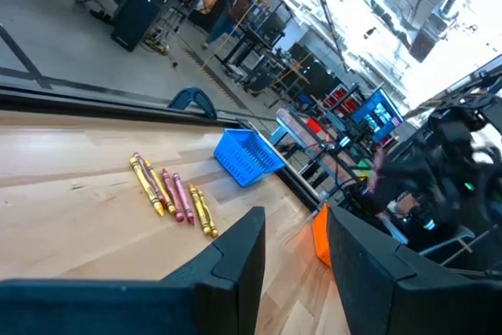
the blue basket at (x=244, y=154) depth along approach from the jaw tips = 42.7 cm
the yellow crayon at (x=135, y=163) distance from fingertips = 32.7 cm
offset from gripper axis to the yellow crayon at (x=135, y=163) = 18.4 cm to the left, 6.6 cm down
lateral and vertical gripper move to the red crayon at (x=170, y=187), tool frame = 14.5 cm to the left, 10.1 cm down
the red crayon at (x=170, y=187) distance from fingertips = 32.0 cm
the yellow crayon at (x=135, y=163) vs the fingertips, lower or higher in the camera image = higher
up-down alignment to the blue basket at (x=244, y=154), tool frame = 10.5 cm down
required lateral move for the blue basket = left
